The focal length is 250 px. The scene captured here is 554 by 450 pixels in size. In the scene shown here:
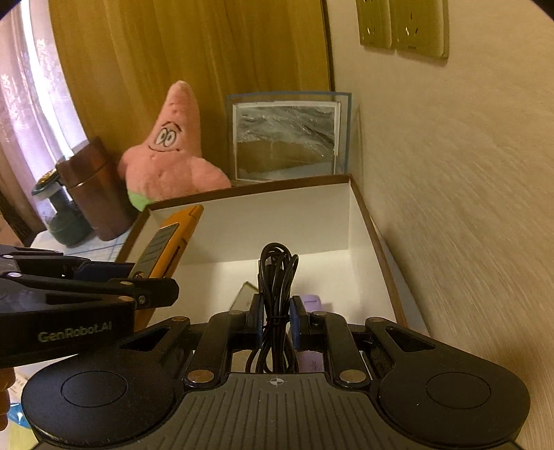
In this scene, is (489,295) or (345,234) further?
(345,234)

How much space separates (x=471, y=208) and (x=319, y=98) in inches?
10.87

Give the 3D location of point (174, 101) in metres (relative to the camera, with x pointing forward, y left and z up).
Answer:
(0.352, 0.163, 0.223)

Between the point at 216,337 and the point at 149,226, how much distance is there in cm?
25.5

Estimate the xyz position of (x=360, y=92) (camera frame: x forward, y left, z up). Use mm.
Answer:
(321, -123, 215)

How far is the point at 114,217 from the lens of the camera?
1.431 feet

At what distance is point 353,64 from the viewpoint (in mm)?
306

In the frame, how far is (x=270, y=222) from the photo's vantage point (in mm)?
309

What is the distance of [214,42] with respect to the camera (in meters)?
0.336

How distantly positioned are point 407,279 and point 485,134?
0.212 m

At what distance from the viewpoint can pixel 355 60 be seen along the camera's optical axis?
296 mm

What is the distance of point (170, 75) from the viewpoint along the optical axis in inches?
14.30

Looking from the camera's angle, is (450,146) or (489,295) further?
(450,146)

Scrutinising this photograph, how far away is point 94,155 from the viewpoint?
0.366 m

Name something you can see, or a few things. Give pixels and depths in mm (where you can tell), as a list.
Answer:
- bundled black cable (277, 276)
- small printed carton (244, 294): 248 mm

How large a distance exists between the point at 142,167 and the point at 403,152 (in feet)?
1.223

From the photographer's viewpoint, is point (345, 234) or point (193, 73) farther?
point (193, 73)

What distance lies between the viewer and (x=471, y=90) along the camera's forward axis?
12.1 centimetres
